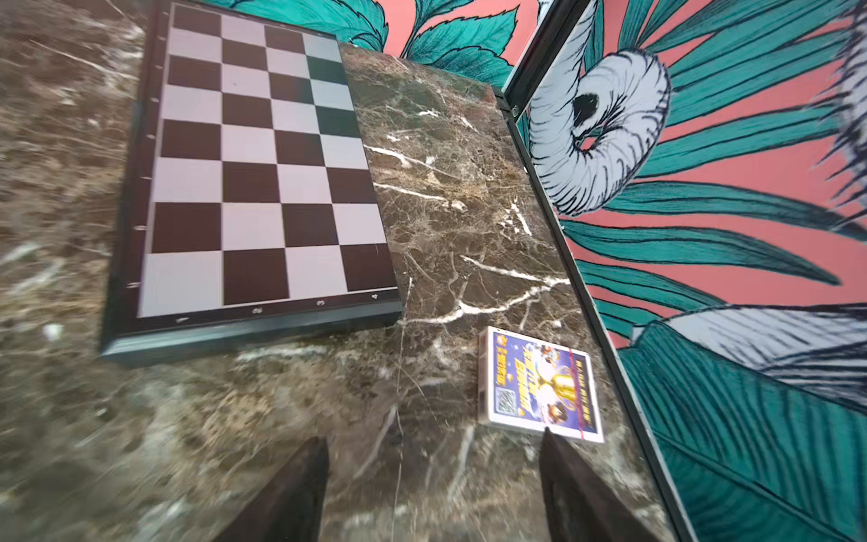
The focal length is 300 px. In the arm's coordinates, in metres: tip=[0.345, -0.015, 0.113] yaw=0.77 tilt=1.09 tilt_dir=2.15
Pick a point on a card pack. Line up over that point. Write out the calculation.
Card pack: pixel (540, 384)
Going straight down, the gripper lands at: (373, 471)
Error right in the image ≈ 0.107 m
Error up in the image ≈ 0.051 m
Image right, in the arm's axes = (cos(yaw), sin(yaw)) = (cos(0.77), sin(0.77)) = (0.718, 0.696)
Image up, in the arm's axes = (-sin(yaw), cos(yaw)) = (-0.696, 0.718)
Move = error right · image right + error up · image up = 0.107 · (0.718, 0.696) + 0.051 · (-0.696, 0.718) = (0.041, 0.111) m
Target = tip + move = (0.345, -0.015) + (0.041, 0.111) = (0.386, 0.096) m
Length of the move = √(0.041² + 0.111²) = 0.118 m
Lined up before moving (within 0.02 m)? 0.118 ≥ 0.02, so no
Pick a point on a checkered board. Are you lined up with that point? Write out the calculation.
Checkered board: pixel (262, 179)
Going straight down, the gripper lands at: (373, 471)
Error right in the image ≈ -0.095 m
Error up in the image ≈ 0.144 m
Image right, in the arm's axes = (cos(yaw), sin(yaw)) = (cos(0.77), sin(0.77)) = (0.718, 0.696)
Image up, in the arm's axes = (-sin(yaw), cos(yaw)) = (-0.696, 0.718)
Move = error right · image right + error up · image up = -0.095 · (0.718, 0.696) + 0.144 · (-0.696, 0.718) = (-0.168, 0.037) m
Target = tip + move = (0.345, -0.015) + (-0.168, 0.037) = (0.177, 0.022) m
Length of the move = √((-0.168)² + 0.037²) = 0.172 m
Lined up (within 0.02 m)? 0.172 ≥ 0.02, so no
